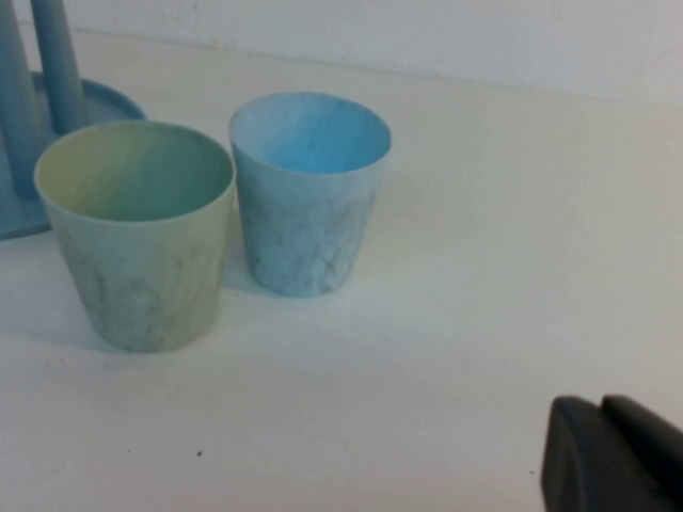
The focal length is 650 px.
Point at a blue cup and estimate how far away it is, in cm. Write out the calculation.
Location: (310, 149)
Opposite edges: (310, 93), (310, 296)
Size in the image = 296 − 93 = 203 px
Actual size ≈ 10.7 cm
Distance from the camera = focal length × actual size ÷ size in the image = 650 × 10.7 ÷ 203 = 34.3 cm
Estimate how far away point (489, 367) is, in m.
0.33
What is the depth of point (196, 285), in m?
0.29
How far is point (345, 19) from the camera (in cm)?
55.1
